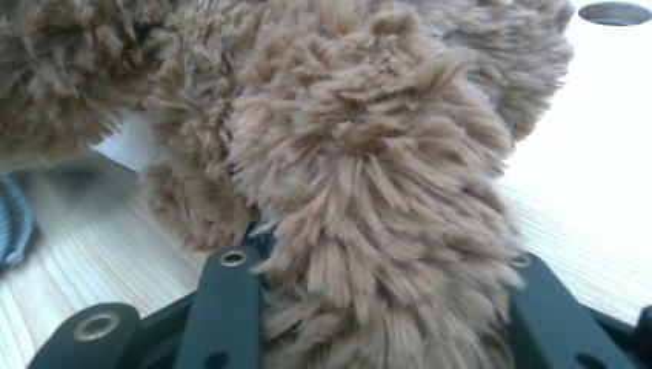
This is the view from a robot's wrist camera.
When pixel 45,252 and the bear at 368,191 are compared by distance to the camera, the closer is the bear at 368,191.
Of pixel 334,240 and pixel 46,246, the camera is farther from pixel 46,246.
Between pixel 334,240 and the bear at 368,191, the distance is 12 millimetres.
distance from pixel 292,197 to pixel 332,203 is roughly 9 millimetres
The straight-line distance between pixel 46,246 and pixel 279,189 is 200 millimetres.
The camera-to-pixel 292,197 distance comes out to 70 millimetres.
